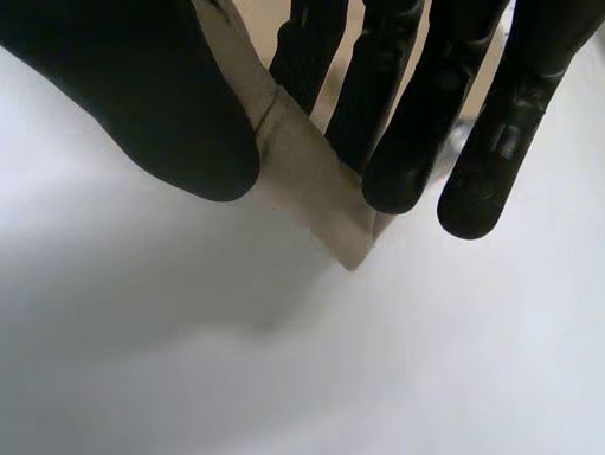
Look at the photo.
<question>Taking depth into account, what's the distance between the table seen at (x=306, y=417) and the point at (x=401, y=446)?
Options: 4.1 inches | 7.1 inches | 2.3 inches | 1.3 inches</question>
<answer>2.3 inches</answer>
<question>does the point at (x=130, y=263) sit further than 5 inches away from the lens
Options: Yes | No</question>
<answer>Yes</answer>
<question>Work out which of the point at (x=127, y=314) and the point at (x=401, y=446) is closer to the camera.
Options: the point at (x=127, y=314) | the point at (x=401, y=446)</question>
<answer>the point at (x=127, y=314)</answer>
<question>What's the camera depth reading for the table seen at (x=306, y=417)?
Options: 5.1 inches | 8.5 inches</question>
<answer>8.5 inches</answer>
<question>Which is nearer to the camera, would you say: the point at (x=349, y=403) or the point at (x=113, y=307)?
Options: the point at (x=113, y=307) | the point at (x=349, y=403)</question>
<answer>the point at (x=113, y=307)</answer>
